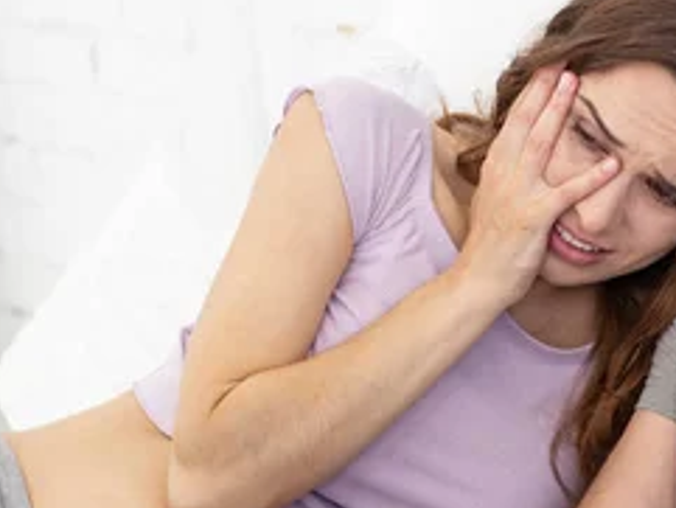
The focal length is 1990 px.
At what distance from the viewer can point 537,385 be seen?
1609mm

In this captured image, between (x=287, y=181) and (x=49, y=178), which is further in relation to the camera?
(x=49, y=178)

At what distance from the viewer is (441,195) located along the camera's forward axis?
1.64 metres

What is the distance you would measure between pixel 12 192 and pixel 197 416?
1533mm

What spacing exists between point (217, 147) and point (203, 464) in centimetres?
70

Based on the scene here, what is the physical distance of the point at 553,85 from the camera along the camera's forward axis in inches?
61.6

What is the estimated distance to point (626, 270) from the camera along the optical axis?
1.58m

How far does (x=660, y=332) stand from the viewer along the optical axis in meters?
1.60

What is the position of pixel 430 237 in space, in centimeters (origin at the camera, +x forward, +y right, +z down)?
(162, 8, -1)

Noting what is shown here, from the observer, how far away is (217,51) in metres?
2.21

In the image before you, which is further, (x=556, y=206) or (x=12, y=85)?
(x=12, y=85)

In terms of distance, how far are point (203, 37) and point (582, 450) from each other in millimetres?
835

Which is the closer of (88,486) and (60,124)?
(88,486)

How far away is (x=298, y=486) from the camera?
1530mm

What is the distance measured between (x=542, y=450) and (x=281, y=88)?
0.76m

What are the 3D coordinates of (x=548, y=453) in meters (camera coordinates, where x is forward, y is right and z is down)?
(1.59, 0.17, 0.16)

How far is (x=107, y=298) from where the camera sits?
2.10 meters

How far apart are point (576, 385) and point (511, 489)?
0.34 ft

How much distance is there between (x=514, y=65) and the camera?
166 cm

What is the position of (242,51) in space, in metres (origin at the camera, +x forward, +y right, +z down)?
(2.20, -0.10, -0.22)

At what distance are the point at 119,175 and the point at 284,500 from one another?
1.32 meters
